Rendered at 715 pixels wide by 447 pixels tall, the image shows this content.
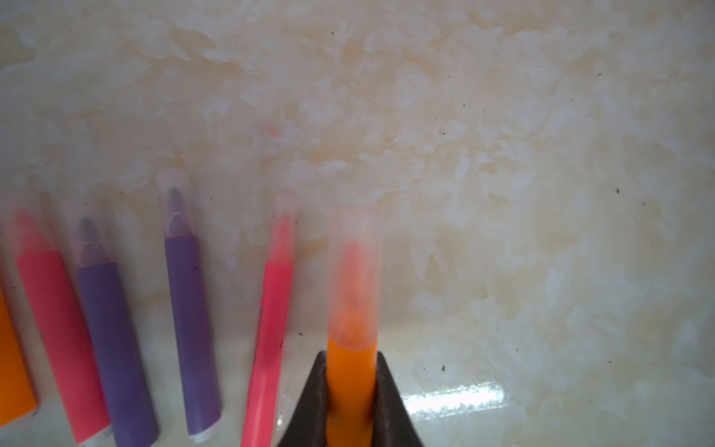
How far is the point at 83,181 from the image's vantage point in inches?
5.74

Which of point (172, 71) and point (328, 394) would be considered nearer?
point (328, 394)

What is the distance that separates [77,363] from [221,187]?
11.0 centimetres

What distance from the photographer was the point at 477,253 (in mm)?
149

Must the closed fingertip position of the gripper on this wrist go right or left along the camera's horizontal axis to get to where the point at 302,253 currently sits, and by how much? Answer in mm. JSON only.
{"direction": "left", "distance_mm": 26}

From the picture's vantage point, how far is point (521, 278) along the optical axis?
149mm

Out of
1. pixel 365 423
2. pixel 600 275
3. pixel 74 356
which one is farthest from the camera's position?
pixel 600 275

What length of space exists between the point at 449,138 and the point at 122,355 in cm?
21.5

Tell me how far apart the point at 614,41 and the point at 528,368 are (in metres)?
0.200

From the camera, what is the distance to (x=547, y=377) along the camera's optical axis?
0.145 m

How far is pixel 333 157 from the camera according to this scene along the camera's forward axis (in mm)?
151

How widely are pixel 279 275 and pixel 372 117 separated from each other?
0.103 m

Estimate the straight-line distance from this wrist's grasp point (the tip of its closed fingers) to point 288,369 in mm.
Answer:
64

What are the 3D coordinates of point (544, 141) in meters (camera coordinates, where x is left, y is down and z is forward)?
(-0.122, -0.047, 0.155)

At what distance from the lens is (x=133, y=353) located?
5.32 inches

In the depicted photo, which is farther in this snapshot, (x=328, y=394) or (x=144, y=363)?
(x=144, y=363)

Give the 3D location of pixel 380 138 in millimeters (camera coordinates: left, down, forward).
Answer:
(-20, -48, 152)

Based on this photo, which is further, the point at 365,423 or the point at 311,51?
the point at 311,51

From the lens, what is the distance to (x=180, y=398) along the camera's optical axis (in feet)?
0.457

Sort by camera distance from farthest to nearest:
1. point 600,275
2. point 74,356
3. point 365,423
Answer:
1. point 600,275
2. point 74,356
3. point 365,423

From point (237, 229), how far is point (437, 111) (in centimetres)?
13.8

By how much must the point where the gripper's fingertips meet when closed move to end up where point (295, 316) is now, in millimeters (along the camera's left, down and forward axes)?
(29, -1, 50)

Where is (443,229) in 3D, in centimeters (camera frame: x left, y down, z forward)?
(-5.7, 0.4, 14.9)

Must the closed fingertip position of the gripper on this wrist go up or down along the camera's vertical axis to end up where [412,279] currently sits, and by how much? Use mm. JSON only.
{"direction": "up", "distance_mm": 20}

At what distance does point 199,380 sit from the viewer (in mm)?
130

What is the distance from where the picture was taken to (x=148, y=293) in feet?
0.468

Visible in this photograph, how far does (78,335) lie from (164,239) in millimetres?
65
